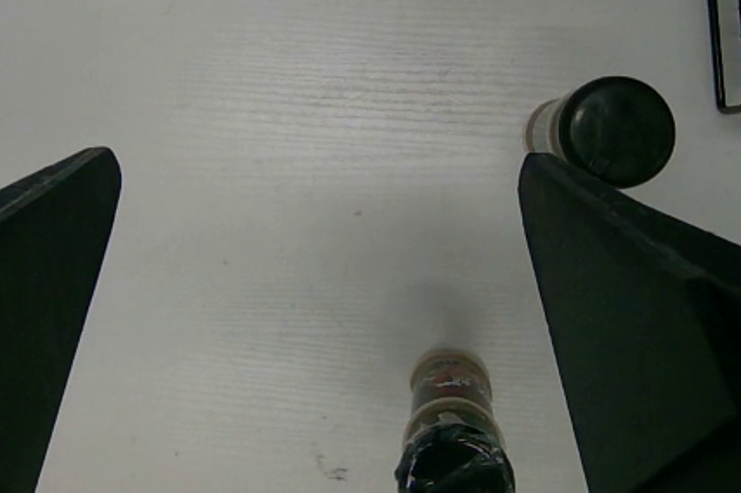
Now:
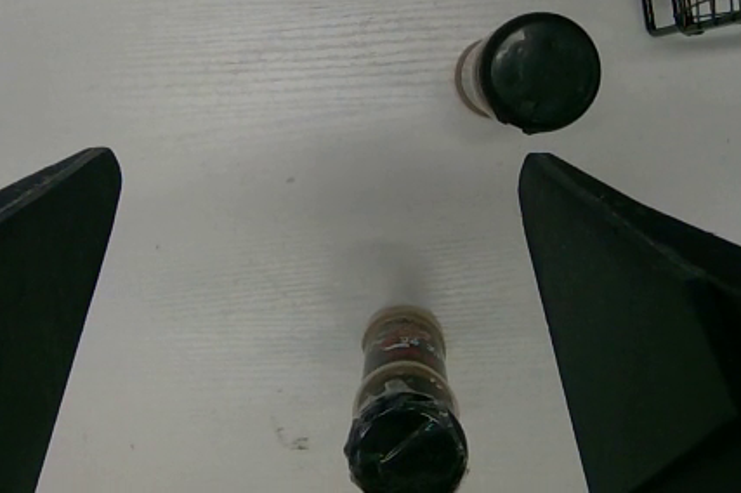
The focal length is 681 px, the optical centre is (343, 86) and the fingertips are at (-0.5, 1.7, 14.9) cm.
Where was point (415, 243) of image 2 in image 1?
[471, 289]
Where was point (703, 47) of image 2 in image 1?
out of view
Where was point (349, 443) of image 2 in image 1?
[400, 467]
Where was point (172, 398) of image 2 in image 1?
[220, 411]
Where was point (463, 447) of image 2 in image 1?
[512, 486]
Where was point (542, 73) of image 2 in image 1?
[619, 133]
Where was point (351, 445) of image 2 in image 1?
[402, 469]
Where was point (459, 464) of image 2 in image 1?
out of view
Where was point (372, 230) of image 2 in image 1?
[430, 270]
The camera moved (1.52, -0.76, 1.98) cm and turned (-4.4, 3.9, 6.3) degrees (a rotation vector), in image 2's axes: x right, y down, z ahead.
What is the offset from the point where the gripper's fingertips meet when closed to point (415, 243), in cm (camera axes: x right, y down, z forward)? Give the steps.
Same point in image 1: (471, 289)
Lens distortion: small
Corrected for the turn = (471, 289) rotated by (4.4, -3.9, -6.3) degrees = (440, 219)
Parallax in x = 440 − 415 = 25 px
Pixels from centre = 440 − 343 = 97 px
Depth = (focal length × move right − pixels from centre × move ahead) / parallax = (681 × 1.52 − 97 × 1.98) / 25 = (1035.12 − 192.06) / 25 = 843.06 / 25 = 33.7 cm
Right of the camera = (x − centre x) × depth / focal length = (415 − 343) × 33.7 / 681 = 3.6 cm
Down from the camera = (y − centre y) × depth / focal length = (243 − 86) × 33.7 / 681 = 7.8 cm
Offset = (right, down, depth) − fingertips = (3.6, 7.8, 33.7) − (-0.5, 1.7, 14.9) = (4.1, 6.1, 18.8) cm
Is that point where the fingertips would close? no
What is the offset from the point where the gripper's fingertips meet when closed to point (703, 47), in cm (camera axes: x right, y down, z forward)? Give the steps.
Same point in image 1: out of view, so can't triangulate
Depth ≈ 32.5 cm
Right of the camera ≈ 17.4 cm
Down from the camera ≈ -1.9 cm
Offset = (right, down, depth) − fingertips = (17.4, -1.9, 32.5) − (-0.5, 1.7, 14.9) = (17.9, -3.6, 17.6) cm
Is that point where the fingertips would close? no
